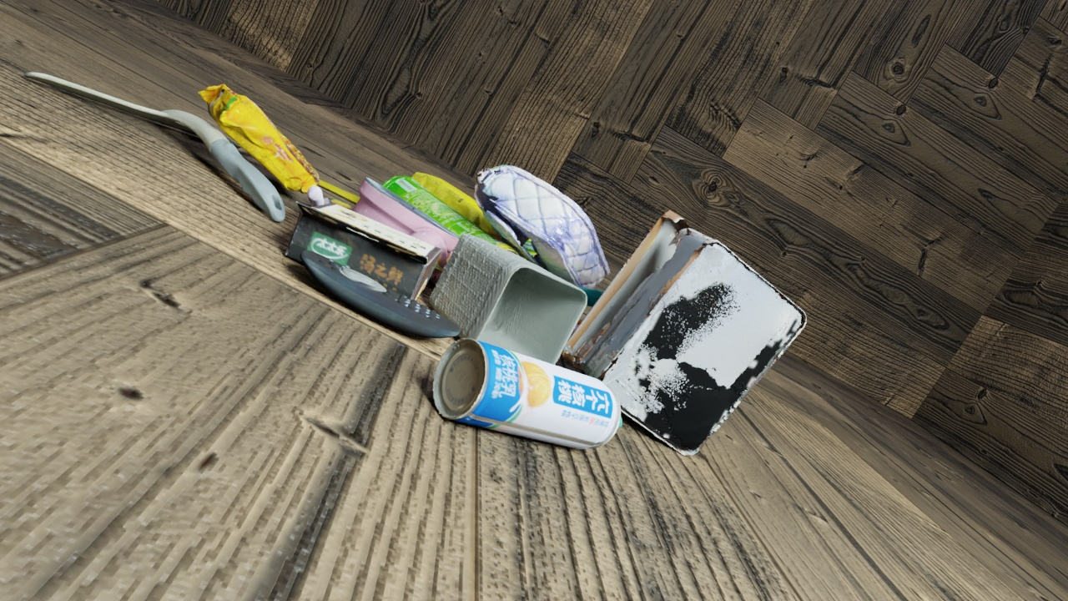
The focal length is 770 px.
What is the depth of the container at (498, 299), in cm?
69.9
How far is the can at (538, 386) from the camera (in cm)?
52.5
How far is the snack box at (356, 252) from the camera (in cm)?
66.4
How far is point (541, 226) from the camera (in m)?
0.869
